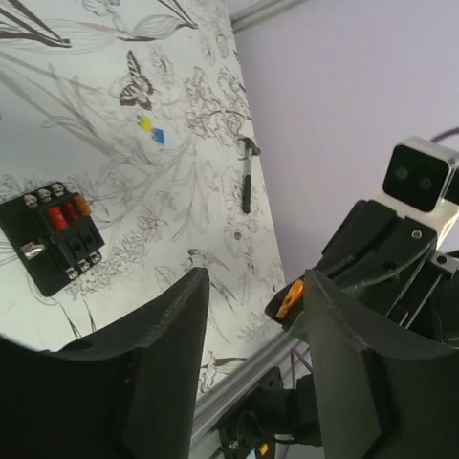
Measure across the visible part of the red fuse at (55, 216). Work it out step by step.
True size ≈ 2.0 cm
Edge pixels: (51, 207), (62, 229)
Size in the image = √((62 − 51)² + (229 − 207)²) = 25 px
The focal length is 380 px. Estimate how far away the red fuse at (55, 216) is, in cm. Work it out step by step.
Distance = focal length × true size / size in the image = 380 × 2.0 / 25 = 30.4 cm
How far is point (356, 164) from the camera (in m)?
0.764
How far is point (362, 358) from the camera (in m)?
0.066
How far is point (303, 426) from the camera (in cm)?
49.7
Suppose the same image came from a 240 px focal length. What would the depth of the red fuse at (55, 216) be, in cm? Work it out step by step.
Distance = focal length × true size / size in the image = 240 × 2.0 / 25 = 19.2 cm
